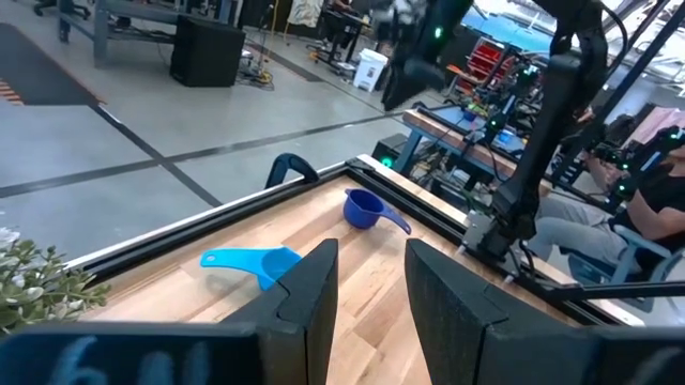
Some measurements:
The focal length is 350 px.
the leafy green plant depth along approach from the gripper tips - 3 cm
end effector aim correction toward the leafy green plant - left by 14 cm, down by 4 cm
